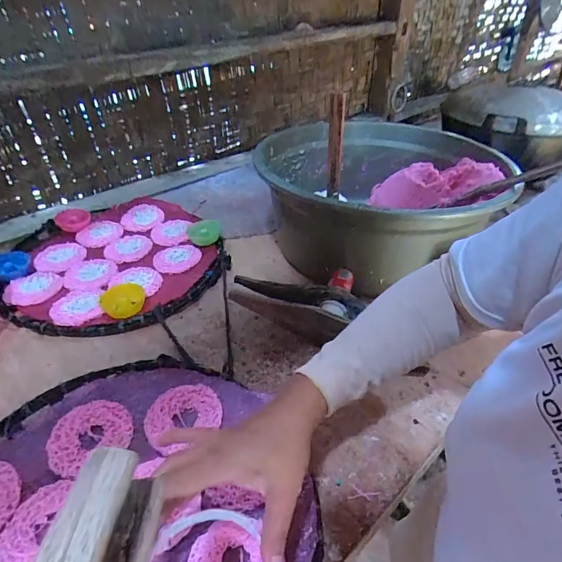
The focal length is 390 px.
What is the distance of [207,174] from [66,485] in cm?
79.3

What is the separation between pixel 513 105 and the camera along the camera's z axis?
110.6 centimetres

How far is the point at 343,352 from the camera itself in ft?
1.15

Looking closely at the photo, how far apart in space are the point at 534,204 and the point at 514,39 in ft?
7.78

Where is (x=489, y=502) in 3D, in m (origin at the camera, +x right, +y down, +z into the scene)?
(0.128, 0.136, 0.241)

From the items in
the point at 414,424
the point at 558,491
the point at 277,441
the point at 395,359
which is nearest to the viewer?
the point at 558,491

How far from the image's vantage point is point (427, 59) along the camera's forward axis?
162.1 cm

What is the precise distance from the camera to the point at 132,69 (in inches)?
30.67

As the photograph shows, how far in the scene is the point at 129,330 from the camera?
1.802ft

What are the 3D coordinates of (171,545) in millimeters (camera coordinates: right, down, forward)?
(-93, 225, 338)

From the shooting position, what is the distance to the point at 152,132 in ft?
3.10

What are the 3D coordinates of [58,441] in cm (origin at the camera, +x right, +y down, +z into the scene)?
(-22.8, 16.5, 40.9)

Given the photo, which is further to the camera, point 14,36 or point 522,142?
point 522,142

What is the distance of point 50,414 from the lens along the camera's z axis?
0.43 m

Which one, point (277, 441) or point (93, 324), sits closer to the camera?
point (277, 441)

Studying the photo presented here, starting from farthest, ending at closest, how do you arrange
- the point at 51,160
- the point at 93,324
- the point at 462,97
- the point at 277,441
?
the point at 462,97, the point at 51,160, the point at 93,324, the point at 277,441

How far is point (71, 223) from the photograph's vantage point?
73.9 cm

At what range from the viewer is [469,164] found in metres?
0.67

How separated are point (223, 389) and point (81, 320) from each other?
9.52 inches

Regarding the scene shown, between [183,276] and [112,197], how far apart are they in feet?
1.48

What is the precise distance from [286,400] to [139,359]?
0.26m

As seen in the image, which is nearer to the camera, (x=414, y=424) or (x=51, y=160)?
(x=414, y=424)

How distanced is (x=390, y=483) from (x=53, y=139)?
91.6 cm
